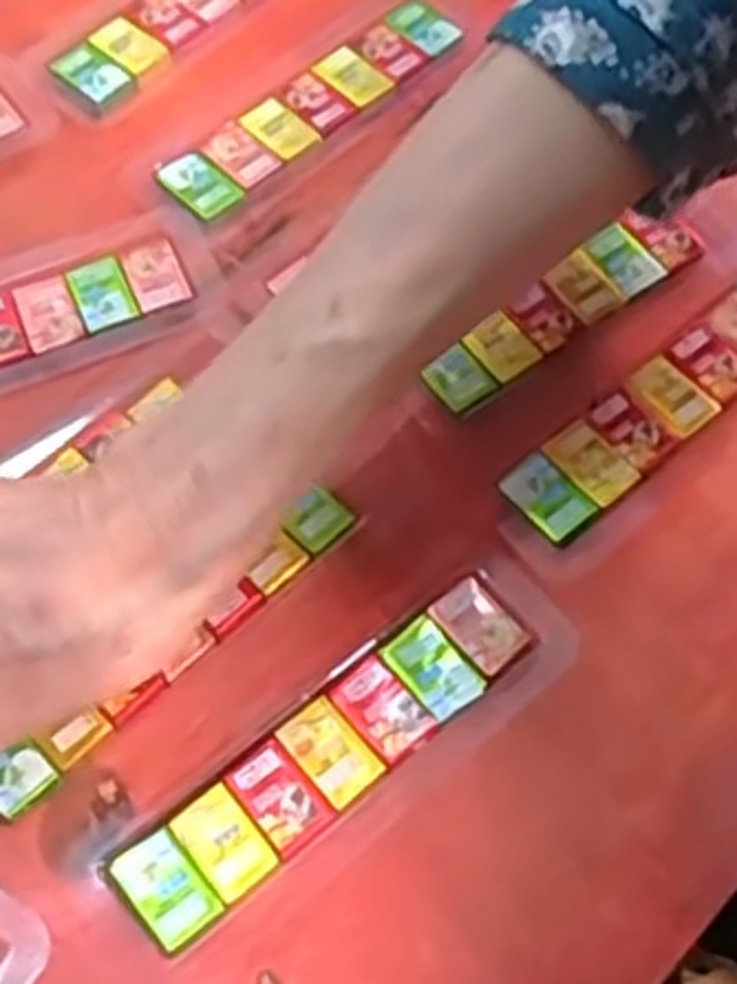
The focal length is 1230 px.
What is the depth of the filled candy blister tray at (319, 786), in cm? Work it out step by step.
Opposite edges: (130, 914), (509, 597)
True size ≈ 12.6 cm
Size in the image = √((509 - 130)² + (914 - 597)²) = 494 px
Distance from the camera = focal length × true size / size in the image = 1230 × 12.6 / 494 = 31.4 cm
